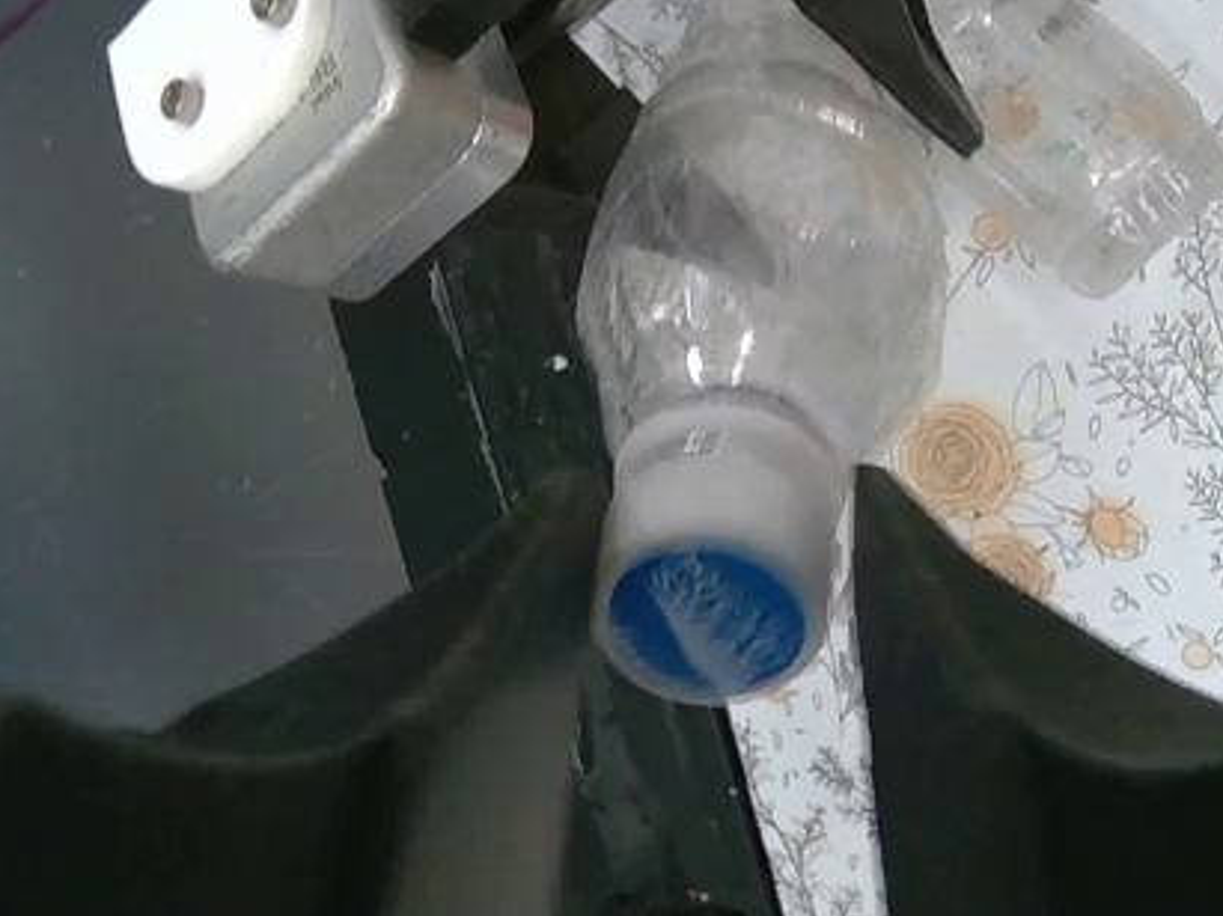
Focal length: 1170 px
Prompt: Suppose the gripper picks items starting from the bottom of the frame and working up. Which of the blue cap at pixel (709, 626) or the bottle at pixel (763, 284) does it pick second?
Response: the bottle

Prompt: If someone viewed this photo upside down, would the bottle at pixel (763, 284) look lower than the blue cap at pixel (709, 626) to them?
Response: yes

